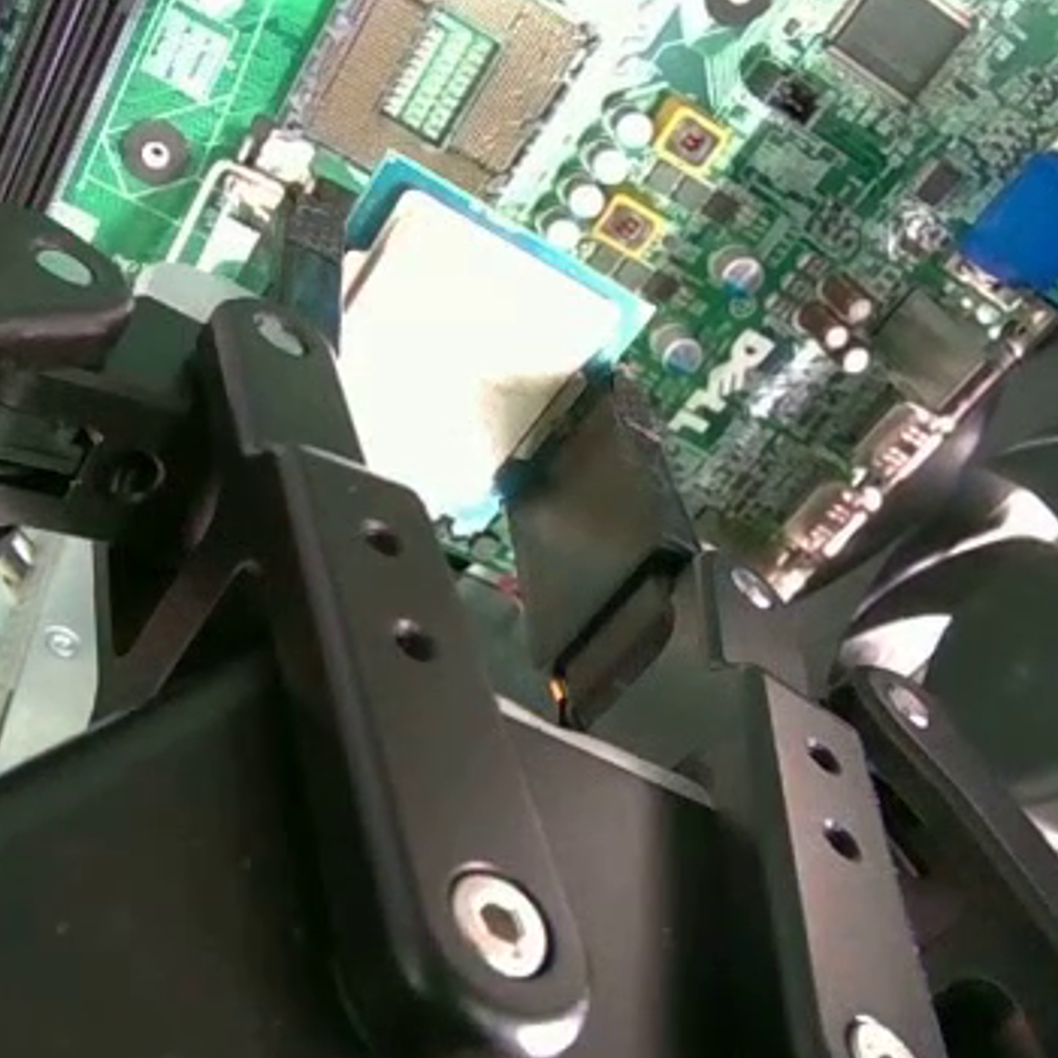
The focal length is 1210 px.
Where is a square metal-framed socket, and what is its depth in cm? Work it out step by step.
Location: (448, 68)
Edge pixels: (339, 9), (536, 127)
Size in pixels = sqrt((536 - 339)**2 + (127 - 9)**2) = 230 px
Actual size ~ 4.0 cm
Depth = focal length * actual size / size in pixels = 1210 * 4.0 / 230 = 21.0 cm
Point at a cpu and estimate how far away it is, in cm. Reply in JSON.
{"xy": [448, 340], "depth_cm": 14.9}
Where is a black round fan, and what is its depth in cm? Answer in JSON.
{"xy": [1038, 657], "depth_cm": 16.6}
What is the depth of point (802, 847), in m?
0.087
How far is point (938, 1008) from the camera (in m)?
0.110
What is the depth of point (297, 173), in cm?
21.8
